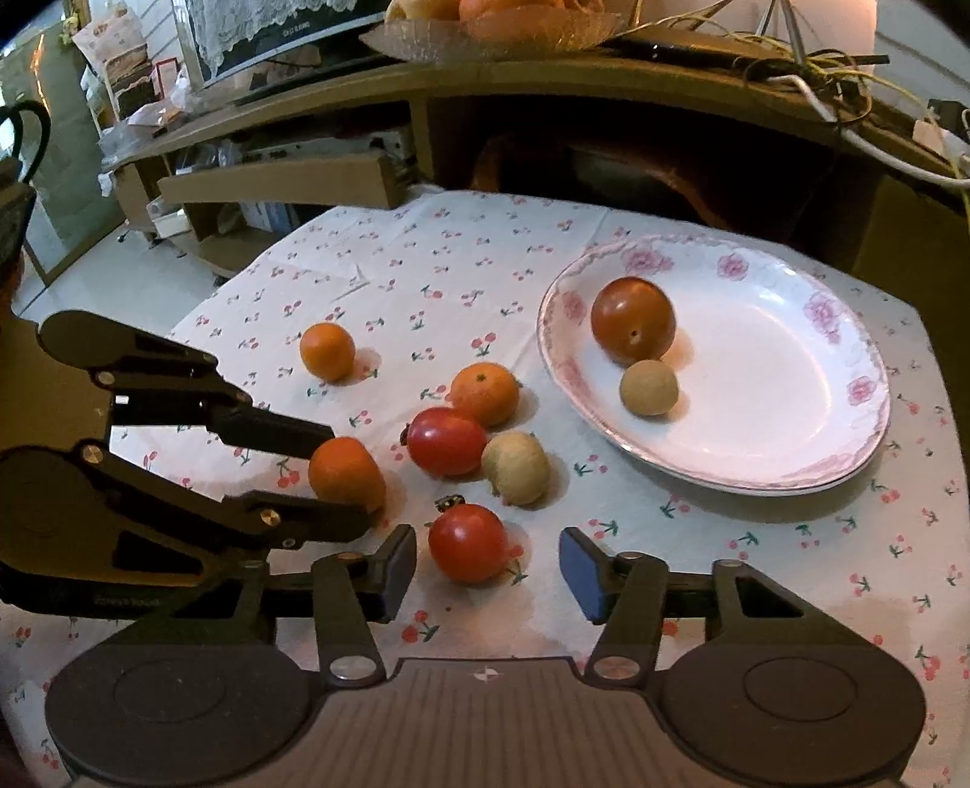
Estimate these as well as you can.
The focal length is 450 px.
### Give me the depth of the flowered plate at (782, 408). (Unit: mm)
It's about 184 mm away.

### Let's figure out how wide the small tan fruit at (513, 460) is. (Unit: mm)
I'd say 24 mm.

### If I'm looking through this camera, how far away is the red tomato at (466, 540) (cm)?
It's 14.1 cm away.

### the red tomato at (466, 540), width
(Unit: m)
Around 0.026 m across.

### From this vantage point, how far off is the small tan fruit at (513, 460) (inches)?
6.8 in, roughly.

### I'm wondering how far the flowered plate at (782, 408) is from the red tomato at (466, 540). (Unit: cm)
Close to 16.3 cm.

